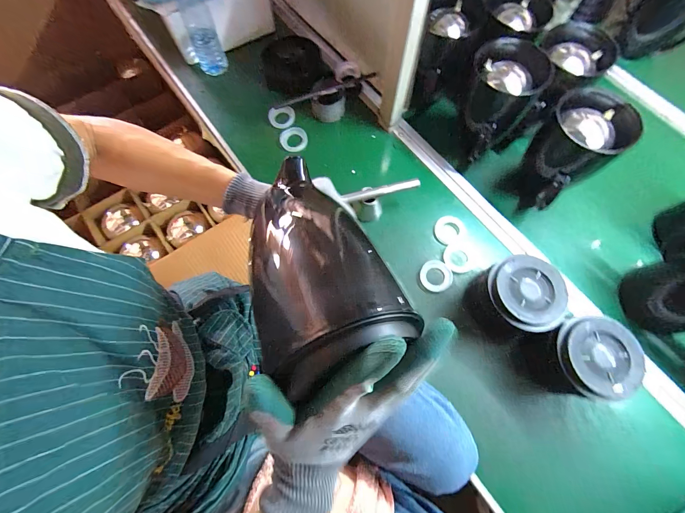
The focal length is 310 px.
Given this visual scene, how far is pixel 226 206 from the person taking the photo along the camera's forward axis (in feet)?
1.194

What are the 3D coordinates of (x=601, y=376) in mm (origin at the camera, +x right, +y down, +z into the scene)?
(368, 170, 435)

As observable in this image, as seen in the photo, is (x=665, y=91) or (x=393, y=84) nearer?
(x=393, y=84)

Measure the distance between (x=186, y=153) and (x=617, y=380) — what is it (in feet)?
2.125

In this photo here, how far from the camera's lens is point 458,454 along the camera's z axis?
0.373 metres

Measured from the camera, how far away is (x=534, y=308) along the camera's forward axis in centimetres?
47.0

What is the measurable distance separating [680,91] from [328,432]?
4.056ft

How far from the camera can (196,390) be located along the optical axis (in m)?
0.342

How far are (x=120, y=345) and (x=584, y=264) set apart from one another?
2.509 ft

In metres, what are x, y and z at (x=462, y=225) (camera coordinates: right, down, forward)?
(0.246, -0.065, 0.628)

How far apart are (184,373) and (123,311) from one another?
106 millimetres

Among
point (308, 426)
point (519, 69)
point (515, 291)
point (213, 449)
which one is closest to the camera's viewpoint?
point (308, 426)

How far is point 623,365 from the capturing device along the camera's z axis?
1.435 feet

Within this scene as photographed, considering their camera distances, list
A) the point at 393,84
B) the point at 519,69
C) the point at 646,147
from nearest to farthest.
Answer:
the point at 519,69 < the point at 393,84 < the point at 646,147

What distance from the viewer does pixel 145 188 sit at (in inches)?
15.28

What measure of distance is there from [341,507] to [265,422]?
0.267 metres

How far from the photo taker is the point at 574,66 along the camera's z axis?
1.892 ft

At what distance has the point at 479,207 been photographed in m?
0.654

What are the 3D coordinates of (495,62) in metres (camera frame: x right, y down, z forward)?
(0.277, -0.352, 0.554)

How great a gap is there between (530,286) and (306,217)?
381mm

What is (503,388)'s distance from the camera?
1.752ft

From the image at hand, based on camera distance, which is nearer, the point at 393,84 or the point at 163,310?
the point at 163,310

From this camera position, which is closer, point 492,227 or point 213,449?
point 213,449
